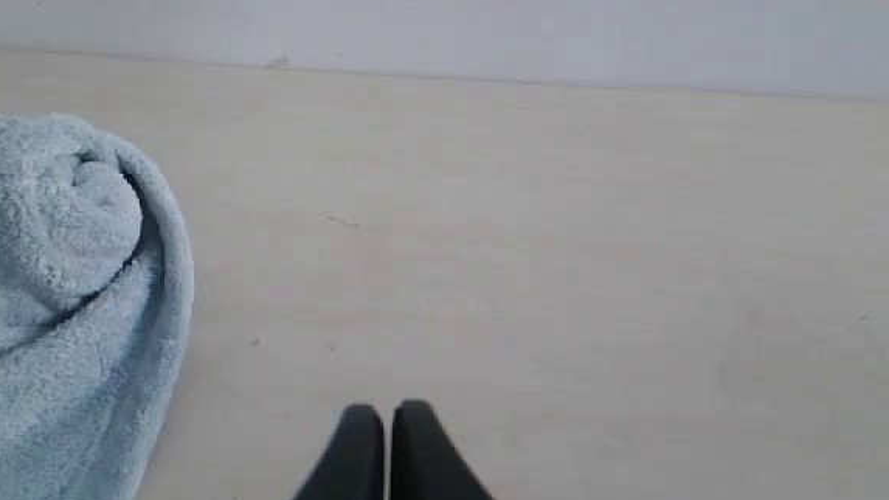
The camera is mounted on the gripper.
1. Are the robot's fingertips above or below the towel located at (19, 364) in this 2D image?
below
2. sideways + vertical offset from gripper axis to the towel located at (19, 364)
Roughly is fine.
0.15 m left, 0.09 m down
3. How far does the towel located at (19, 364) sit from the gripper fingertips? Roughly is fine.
0.26 m
